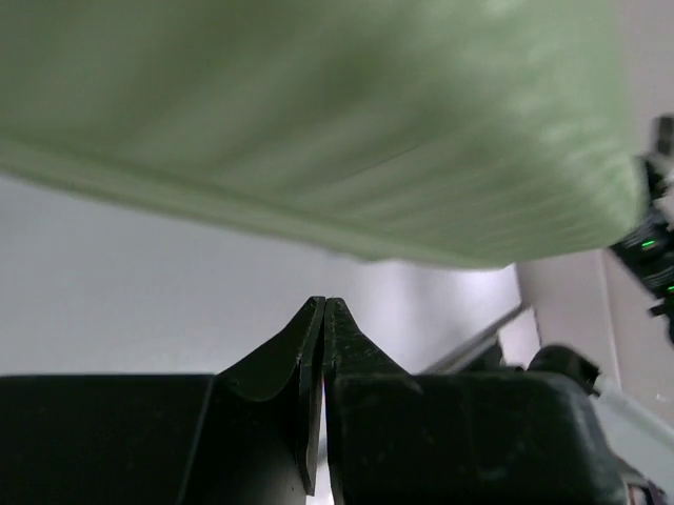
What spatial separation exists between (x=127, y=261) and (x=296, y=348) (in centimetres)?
21.2

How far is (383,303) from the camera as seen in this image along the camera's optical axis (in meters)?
0.460

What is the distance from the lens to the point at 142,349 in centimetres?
26.3

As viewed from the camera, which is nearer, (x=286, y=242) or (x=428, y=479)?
(x=428, y=479)

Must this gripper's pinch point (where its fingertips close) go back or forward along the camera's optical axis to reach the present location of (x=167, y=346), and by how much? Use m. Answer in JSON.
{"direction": "forward", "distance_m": 0.126}

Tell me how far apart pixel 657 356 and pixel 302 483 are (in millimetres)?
857

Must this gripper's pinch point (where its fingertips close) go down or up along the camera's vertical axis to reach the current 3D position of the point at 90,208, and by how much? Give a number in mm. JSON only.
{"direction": "up", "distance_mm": 47}

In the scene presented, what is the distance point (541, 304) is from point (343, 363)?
0.831 meters

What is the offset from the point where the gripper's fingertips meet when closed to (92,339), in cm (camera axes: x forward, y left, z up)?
(9.2, 14.1, -3.2)

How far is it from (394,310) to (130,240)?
0.297 m

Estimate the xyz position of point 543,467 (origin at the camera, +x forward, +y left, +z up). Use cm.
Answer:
(3.0, -1.5, -1.5)

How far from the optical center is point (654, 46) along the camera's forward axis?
647 millimetres

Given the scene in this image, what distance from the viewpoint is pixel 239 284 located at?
32.4cm

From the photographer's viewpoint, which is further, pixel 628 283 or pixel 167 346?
pixel 628 283

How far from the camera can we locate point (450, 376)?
0.113ft

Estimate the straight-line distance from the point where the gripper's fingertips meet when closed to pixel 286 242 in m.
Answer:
0.222

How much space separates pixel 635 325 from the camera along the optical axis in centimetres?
72.4

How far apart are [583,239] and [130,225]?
0.302 metres

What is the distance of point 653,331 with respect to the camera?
70.9cm

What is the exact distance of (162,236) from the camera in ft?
0.926

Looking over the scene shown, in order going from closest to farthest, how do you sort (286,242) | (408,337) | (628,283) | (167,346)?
(167,346), (286,242), (408,337), (628,283)

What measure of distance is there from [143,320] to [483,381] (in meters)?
0.272

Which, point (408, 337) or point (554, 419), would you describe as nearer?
point (554, 419)

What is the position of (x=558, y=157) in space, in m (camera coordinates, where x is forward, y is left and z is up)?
(0.171, -0.091, 0.042)

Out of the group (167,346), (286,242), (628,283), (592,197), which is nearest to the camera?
(592,197)

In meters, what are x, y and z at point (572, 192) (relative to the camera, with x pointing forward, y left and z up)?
(0.202, -0.115, 0.033)

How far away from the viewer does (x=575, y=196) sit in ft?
0.678
